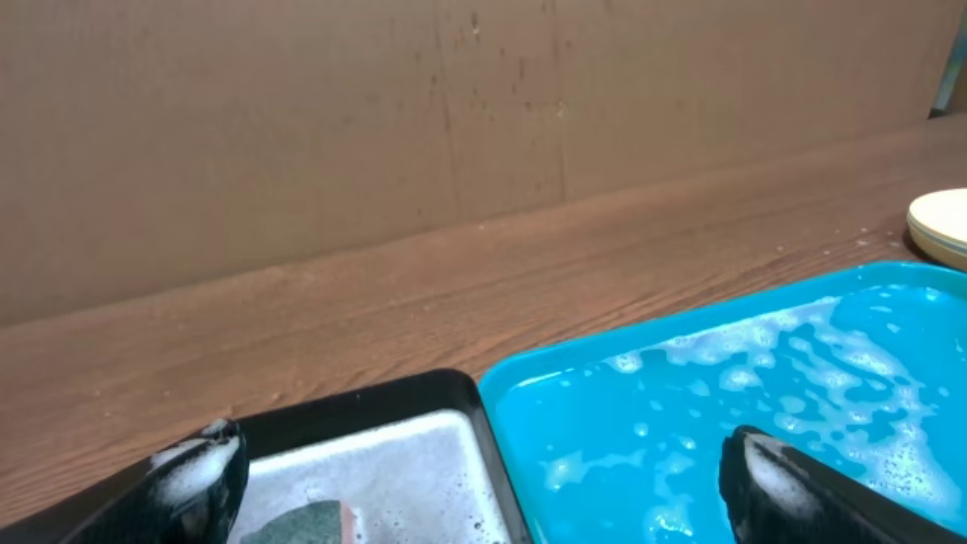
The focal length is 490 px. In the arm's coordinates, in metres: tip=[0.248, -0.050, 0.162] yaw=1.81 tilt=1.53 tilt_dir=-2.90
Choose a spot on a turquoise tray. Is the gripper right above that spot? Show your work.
Turquoise tray: at (824, 360)
Going straight down, the gripper lands: below the picture
Error right in the picture ≈ 0.223 m
Error up in the picture ≈ 0.204 m
Picture right, in the arm's axes = (cos(yaw), sin(yaw)) = (cos(1.81), sin(1.81)) = (-0.237, 0.972)
Picture up, in the arm's axes = (-sin(yaw), cos(yaw)) = (-0.972, -0.237)
Move = error right × picture right + error up × picture up = 0.223 × (-0.237, 0.972) + 0.204 × (-0.972, -0.237) = (-0.251, 0.168) m
New position = tip + move = (0.248, -0.050) + (-0.251, 0.168) = (-0.003, 0.118) m
Length of the move = √((-0.251)² + 0.168²) = 0.302 m
Lined up (within 0.02 m)? 0.302 ≥ 0.02, so no
